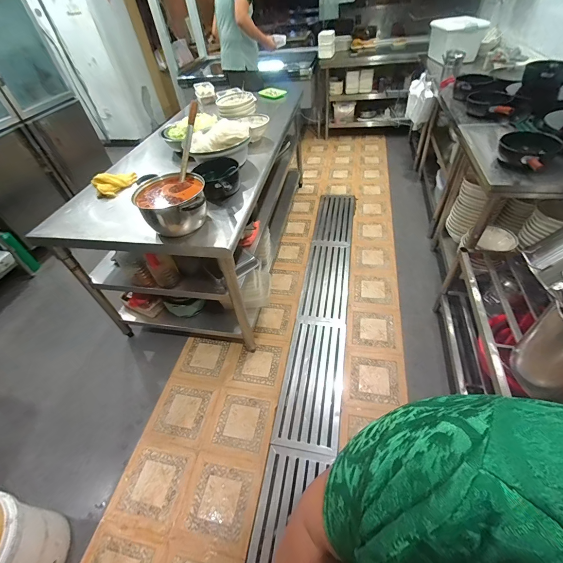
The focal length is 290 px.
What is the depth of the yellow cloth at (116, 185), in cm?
135.1
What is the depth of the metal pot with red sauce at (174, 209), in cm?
108.5
